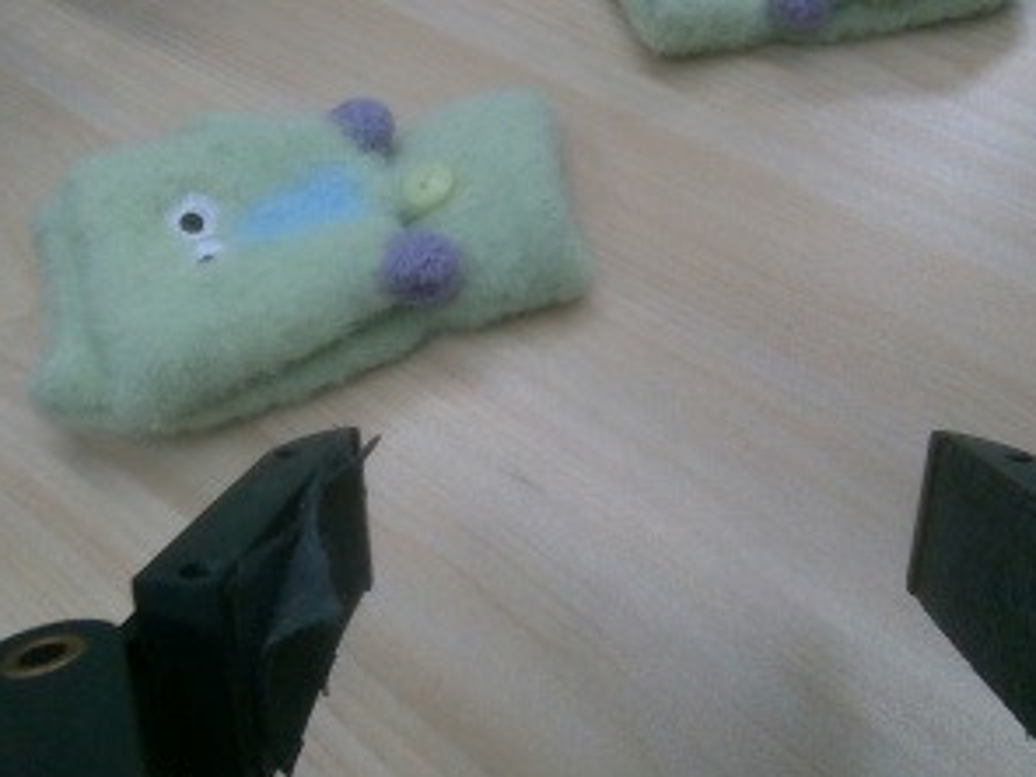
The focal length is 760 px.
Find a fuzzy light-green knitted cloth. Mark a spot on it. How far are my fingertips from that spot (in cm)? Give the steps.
Where the fingertips would meet: at (629, 464), depth: about 11.2 cm
Fuzzy light-green knitted cloth: at (267, 246), depth: about 14.4 cm
Forward = object depth - fingertip depth = 14.4 - 11.2 = 3.2 cm
Right of the fingertips: about -6.6 cm
Down from the fingertips: about -3.9 cm
Distance = sqrt(forward^2 + right^2 + down^2) = sqrt(3.2^2 + (-6.6)^2 + (-3.9)^2) = 8.3 cm
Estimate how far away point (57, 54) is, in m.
0.213
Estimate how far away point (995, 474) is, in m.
0.080
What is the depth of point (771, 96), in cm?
19.2
